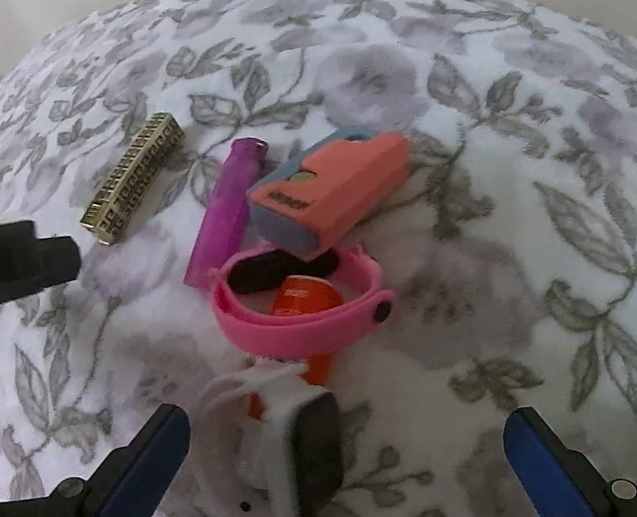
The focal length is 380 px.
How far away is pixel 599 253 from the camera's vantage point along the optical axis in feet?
0.43

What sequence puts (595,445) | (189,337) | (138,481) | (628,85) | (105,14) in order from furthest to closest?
(105,14) > (628,85) > (189,337) > (595,445) > (138,481)

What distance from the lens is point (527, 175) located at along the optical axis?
154 mm

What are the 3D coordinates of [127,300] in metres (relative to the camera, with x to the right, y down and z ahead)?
(-0.092, 0.018, 0.164)

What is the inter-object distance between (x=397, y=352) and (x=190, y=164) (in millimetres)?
146

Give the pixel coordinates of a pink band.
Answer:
(304, 309)

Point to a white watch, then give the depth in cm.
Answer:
(291, 457), 10.1 cm

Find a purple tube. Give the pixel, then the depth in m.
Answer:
(228, 208), 0.164 m

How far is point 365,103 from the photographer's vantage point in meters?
0.19

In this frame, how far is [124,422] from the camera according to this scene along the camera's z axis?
0.14 m

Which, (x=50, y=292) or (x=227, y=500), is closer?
(x=227, y=500)

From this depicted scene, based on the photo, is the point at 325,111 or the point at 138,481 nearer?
the point at 138,481

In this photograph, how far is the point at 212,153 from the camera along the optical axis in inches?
7.69

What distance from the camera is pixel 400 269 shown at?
0.14 meters

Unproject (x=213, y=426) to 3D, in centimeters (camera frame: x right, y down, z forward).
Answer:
(-3.6, 5.5, 11.4)

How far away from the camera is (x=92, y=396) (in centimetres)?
14.5

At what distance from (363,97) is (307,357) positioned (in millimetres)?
144

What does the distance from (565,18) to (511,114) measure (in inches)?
6.51

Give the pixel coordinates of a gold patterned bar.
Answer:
[134, 177]

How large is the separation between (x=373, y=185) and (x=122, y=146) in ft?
0.59

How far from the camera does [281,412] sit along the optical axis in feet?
0.34
